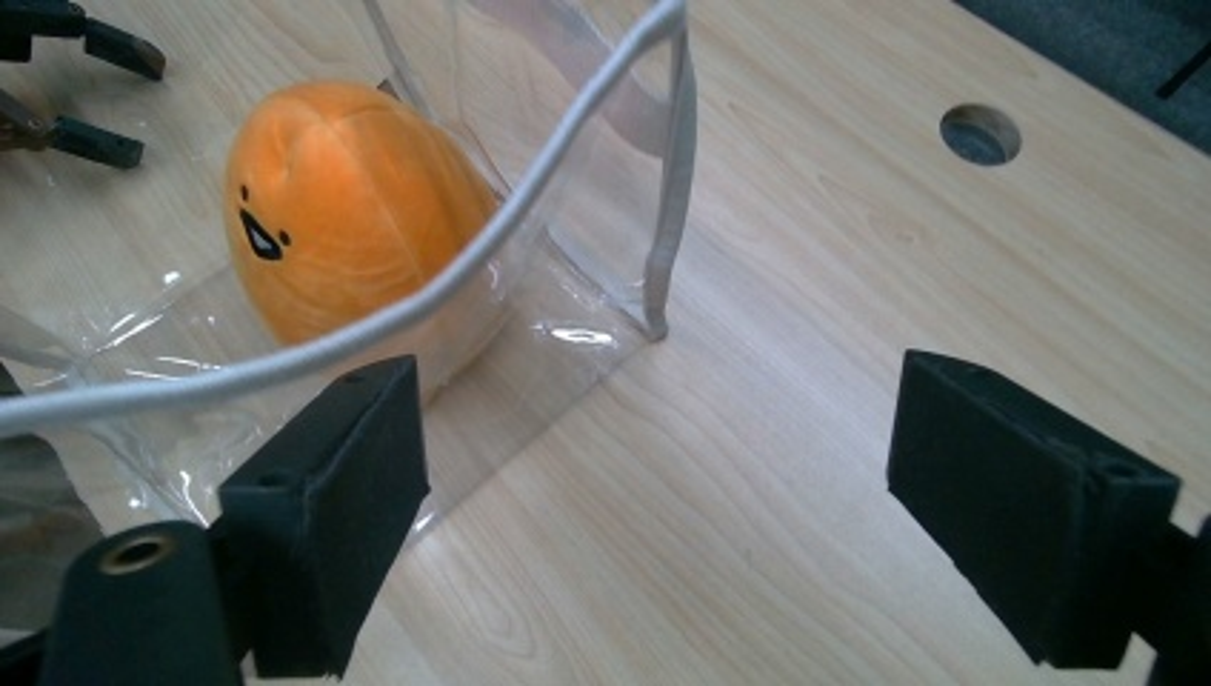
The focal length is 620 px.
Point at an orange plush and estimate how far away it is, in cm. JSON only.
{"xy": [358, 192], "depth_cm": 22.4}
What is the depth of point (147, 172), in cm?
37.8
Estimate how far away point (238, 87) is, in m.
0.404
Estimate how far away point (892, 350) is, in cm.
33.2
